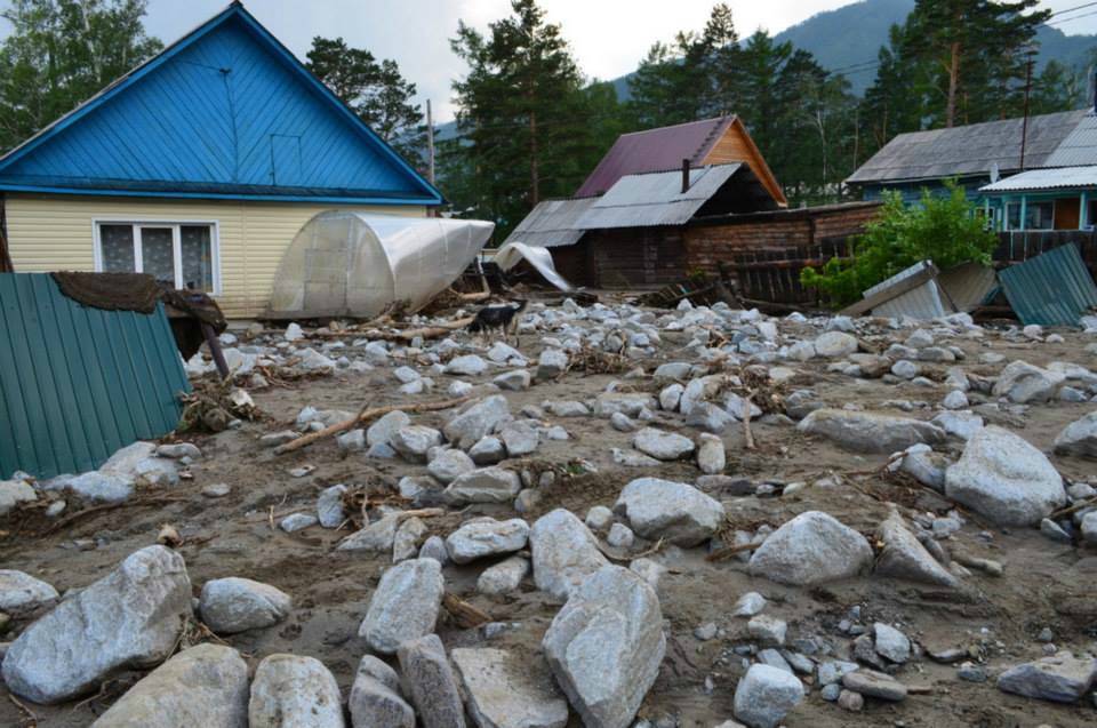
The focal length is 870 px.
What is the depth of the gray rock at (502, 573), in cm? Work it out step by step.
Edge pixels: (476, 588), (529, 565)
Real size ≈ 21.2 cm
Size in pixels = √((529 − 476)² + (588 − 565)²) = 58 px
Distance from the camera = focal length × real size / size in pixels = 870 × 21.2 / 58 = 318.0 cm
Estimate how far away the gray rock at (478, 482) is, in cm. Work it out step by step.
Edge pixels: (445, 488), (521, 486)
Real size ≈ 35.6 cm
Size in pixels = √((521 − 445)² + (488 − 486)²) = 76 px
Distance from the camera = focal length × real size / size in pixels = 870 × 35.6 / 76 = 407.5 cm
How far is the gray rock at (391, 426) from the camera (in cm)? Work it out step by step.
Edge pixels: (367, 445), (403, 412)
Real size ≈ 29.5 cm
Size in pixels = √((403 − 367)² + (445 − 412)²) = 49 px
Distance from the camera = focal length × real size / size in pixels = 870 × 29.5 / 49 = 523.8 cm
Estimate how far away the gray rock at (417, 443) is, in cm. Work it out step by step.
Edge pixels: (391, 442), (442, 442)
Real size ≈ 28.8 cm
Size in pixels = 442 − 391 = 51 px
Distance from the camera = focal length × real size / size in pixels = 870 × 28.8 / 51 = 491.3 cm
